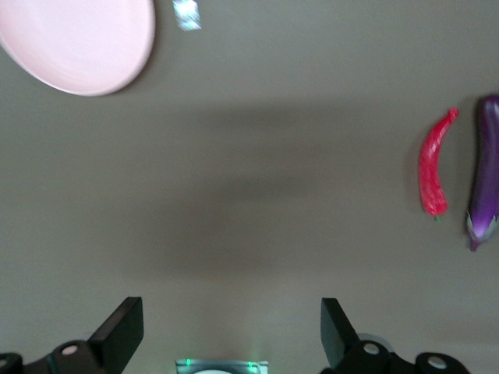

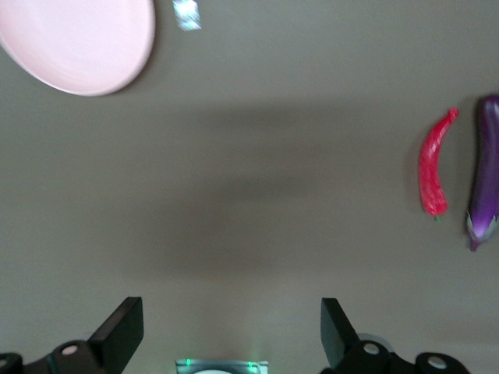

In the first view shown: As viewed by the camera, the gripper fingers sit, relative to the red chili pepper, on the left.
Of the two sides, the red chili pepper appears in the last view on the right.
